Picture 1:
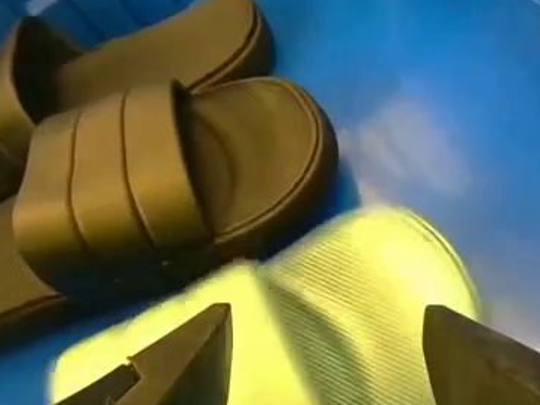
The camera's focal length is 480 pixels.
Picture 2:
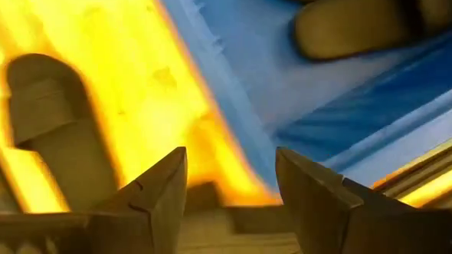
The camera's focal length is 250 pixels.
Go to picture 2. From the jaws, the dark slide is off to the left as seen in the photo.
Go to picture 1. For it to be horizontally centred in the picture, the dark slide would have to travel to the right.
